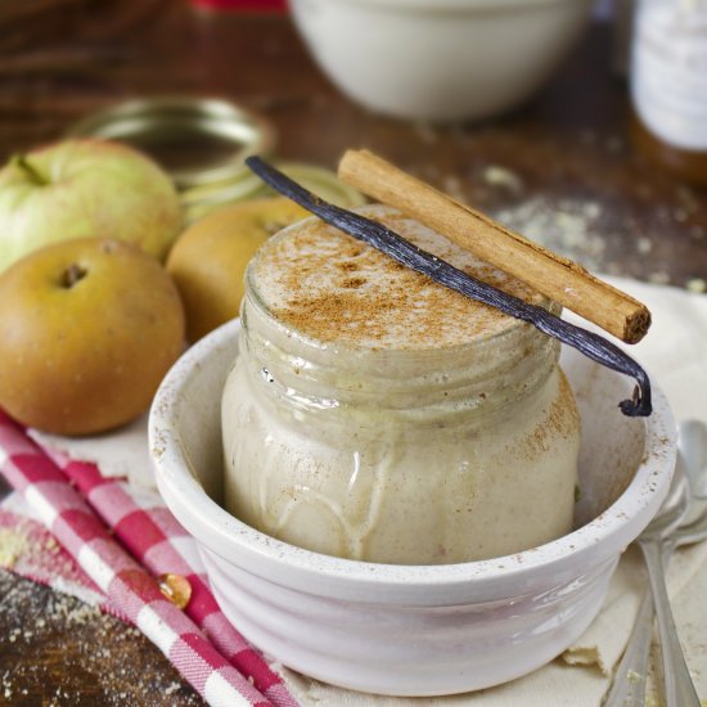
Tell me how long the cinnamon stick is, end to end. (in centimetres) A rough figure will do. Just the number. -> 8
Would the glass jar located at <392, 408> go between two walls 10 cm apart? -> Yes.
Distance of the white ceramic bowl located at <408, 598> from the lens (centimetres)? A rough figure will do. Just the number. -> 36
